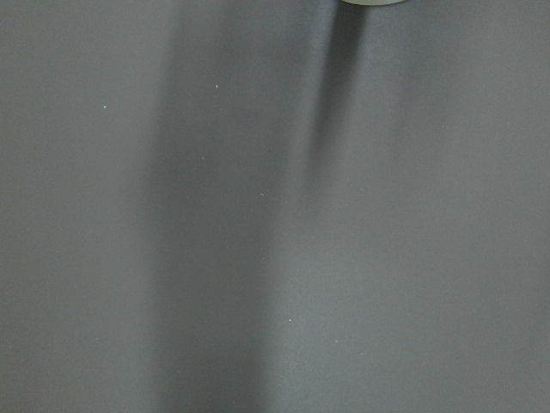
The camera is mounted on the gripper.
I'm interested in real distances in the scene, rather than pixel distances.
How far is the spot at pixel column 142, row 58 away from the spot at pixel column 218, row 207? About 13.2 centimeters
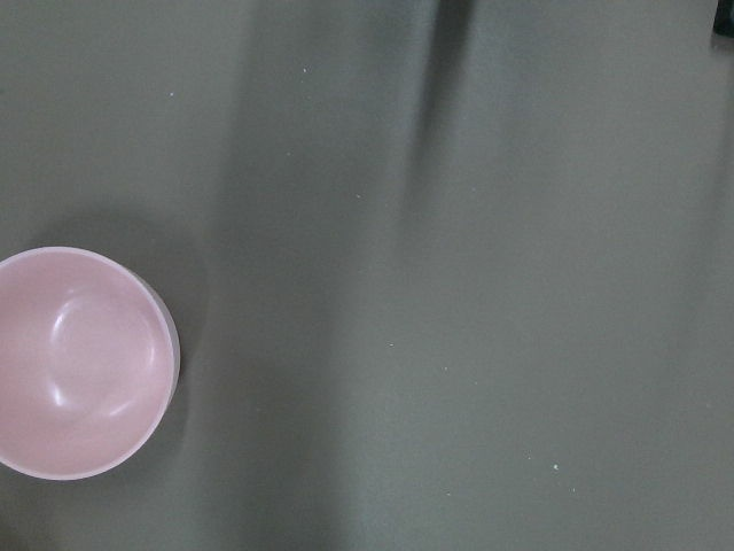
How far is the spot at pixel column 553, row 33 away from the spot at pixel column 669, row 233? About 15.3 centimeters
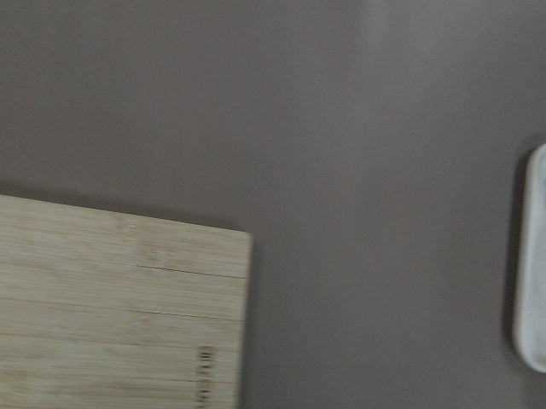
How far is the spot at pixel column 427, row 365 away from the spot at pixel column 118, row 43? About 36.1 centimeters
